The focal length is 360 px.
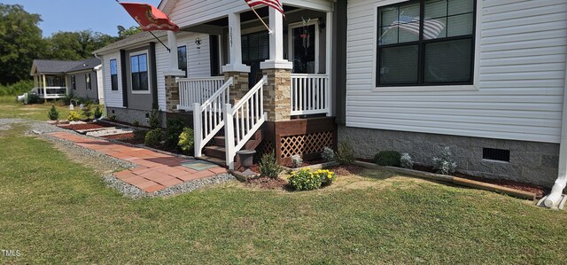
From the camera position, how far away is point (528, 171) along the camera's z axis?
5.43 metres

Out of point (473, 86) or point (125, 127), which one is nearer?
point (473, 86)

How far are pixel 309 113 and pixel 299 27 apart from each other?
2591 millimetres

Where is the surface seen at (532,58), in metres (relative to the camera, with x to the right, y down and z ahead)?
(3.56, -1.07, 5.22)

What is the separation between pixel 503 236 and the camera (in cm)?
373

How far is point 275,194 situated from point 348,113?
3.09m

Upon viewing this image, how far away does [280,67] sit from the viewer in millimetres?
6883

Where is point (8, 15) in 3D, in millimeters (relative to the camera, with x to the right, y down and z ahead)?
(-40385, -17169, 53469)

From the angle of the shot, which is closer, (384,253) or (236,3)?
(384,253)

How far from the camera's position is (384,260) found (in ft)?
10.8

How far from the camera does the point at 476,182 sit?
5.50 m

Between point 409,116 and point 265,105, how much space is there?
8.94ft

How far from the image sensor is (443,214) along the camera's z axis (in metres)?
4.37

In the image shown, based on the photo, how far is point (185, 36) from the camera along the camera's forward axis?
42.9 ft

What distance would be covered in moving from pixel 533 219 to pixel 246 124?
4.68m

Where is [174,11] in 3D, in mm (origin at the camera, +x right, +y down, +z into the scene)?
(-2873, -3164, 9562)

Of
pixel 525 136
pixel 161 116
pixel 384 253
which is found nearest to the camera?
pixel 384 253

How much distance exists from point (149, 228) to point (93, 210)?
1.11 m

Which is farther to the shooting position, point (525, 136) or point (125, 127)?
point (125, 127)

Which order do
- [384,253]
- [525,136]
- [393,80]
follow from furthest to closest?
[393,80] → [525,136] → [384,253]

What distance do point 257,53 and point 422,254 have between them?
783cm

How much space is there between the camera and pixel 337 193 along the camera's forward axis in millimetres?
5312

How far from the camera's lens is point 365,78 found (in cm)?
731
